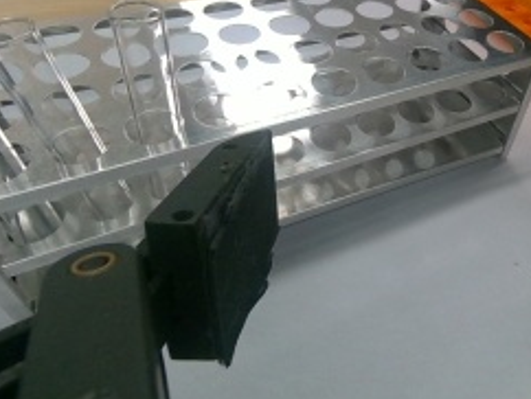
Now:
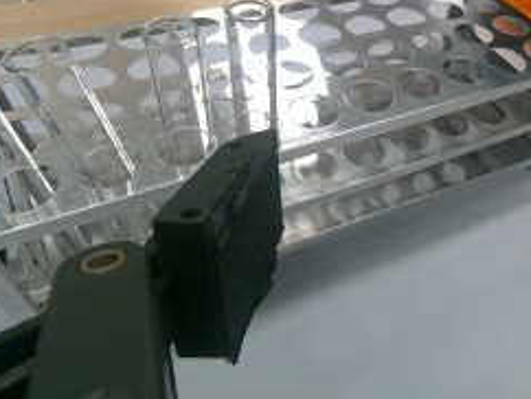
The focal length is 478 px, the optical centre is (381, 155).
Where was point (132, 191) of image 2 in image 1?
[102, 167]
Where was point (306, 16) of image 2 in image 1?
[277, 8]
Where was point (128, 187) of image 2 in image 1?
[98, 163]
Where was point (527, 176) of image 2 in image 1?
[495, 164]
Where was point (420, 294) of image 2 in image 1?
[386, 275]
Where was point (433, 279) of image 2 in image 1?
[399, 260]
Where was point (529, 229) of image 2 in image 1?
[495, 214]
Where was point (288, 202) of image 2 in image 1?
hidden
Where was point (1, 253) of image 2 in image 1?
out of view
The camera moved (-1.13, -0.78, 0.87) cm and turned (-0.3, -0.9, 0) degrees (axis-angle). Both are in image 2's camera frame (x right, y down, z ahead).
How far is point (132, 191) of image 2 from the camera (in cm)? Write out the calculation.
Match in image 1: (102, 167)
Lens distortion: small
Corrected for the turn = (102, 167) rotated by (0.3, 0.9, 0) degrees = (112, 164)
Disparity in y = 164 − 191 = -27 px
Pixels from centre = 164 − 155 = 9 px
Depth = (focal length × move down − pixels from centre × move ahead) ÷ disparity = (478 × (-0.78) − 9 × 0.87) ÷ (-27) = (-372.84 − 7.83) ÷ (-27) = -380.67 ÷ (-27) = 14.1 cm
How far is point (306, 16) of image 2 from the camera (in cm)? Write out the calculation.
Match in image 1: (277, 8)
Lens distortion: small
Corrected for the turn = (277, 8) rotated by (0.3, 0.9, 0) degrees = (285, 6)
Disparity in x = 285 − 306 = -21 px
Pixels from centre = 285 − 381 = -96 px
Depth = (focal length × move right − pixels from centre × move ahead) ÷ disparity = (478 × (-1.13) − (-96) × 0.87) ÷ (-21) = (-540.14 − (-83.52)) ÷ (-21) = -456.62 ÷ (-21) = 21.7 cm
